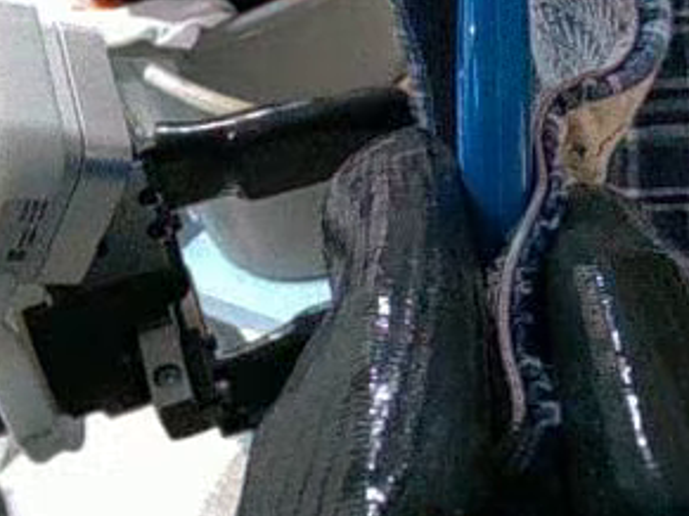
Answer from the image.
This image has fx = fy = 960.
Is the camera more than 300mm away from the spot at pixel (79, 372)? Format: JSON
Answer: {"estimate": false}
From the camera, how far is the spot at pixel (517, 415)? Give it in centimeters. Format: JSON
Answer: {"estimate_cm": 6.7}
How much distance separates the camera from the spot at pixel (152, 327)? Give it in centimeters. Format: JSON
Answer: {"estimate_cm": 21.7}
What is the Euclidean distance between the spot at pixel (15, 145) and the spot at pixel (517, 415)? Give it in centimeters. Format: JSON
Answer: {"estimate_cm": 11.4}
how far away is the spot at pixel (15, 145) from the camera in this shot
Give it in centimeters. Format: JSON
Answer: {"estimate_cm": 15.6}
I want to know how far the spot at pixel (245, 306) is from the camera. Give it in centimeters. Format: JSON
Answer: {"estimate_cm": 92.2}
